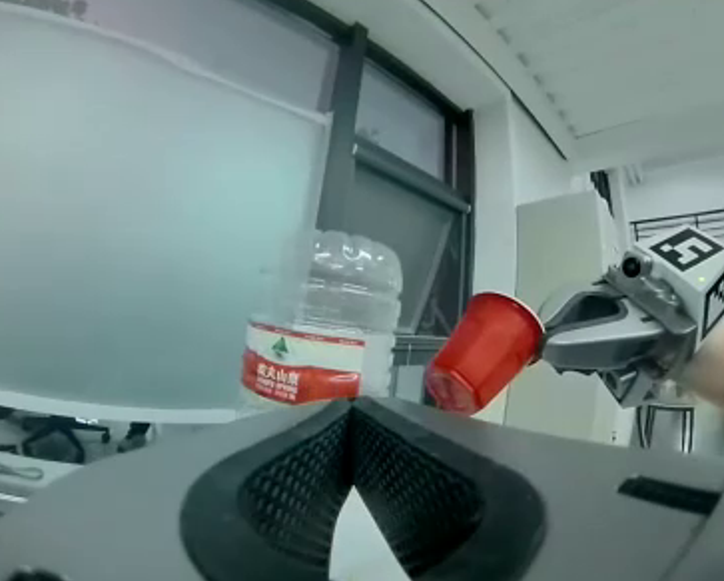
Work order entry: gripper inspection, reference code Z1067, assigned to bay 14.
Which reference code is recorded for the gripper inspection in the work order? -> The recorded reference code is Z1067.
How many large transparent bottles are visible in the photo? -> There is one large transparent bottle.
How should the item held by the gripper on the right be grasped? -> Gently, to avoid crushing its thin wall.
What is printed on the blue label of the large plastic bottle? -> The label is red and white, not blue.
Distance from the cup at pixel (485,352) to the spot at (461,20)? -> Roughly 1852 mm.
